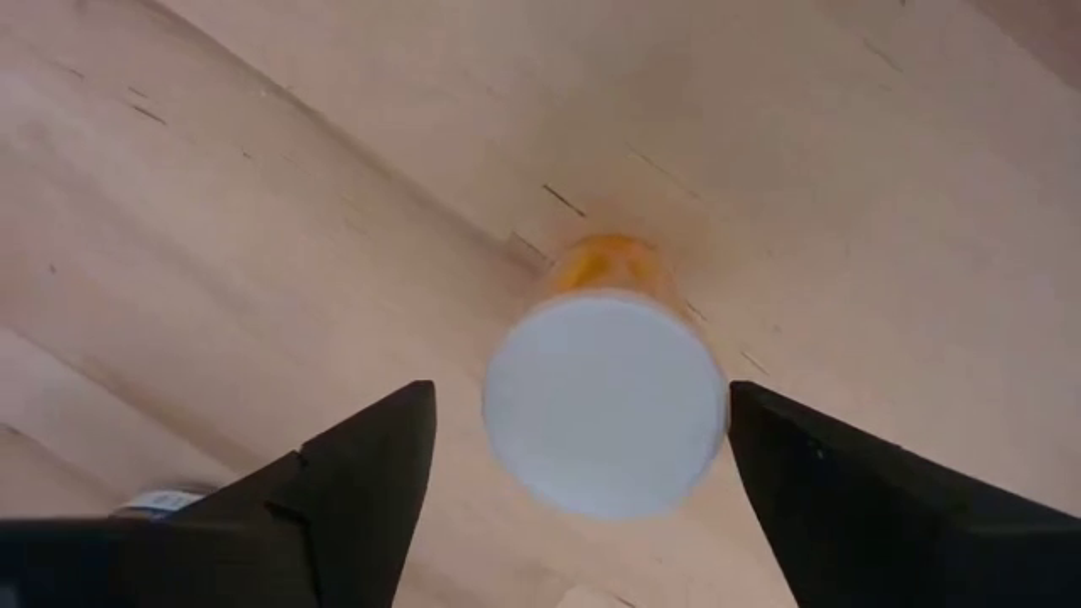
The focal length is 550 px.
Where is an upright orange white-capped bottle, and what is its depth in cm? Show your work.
Position in the image: (603, 397)
Endpoints: (520, 319), (717, 453)
Span in pixels = sqrt((717 - 520)^2 + (453 - 319)^2) = 238 px
Physical span ≈ 4.2 cm
Depth = focal length * physical span / span in pixels = 550 * 4.2 / 238 = 9.7 cm
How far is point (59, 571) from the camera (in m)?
0.035
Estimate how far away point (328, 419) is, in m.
0.193
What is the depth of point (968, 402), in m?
0.155
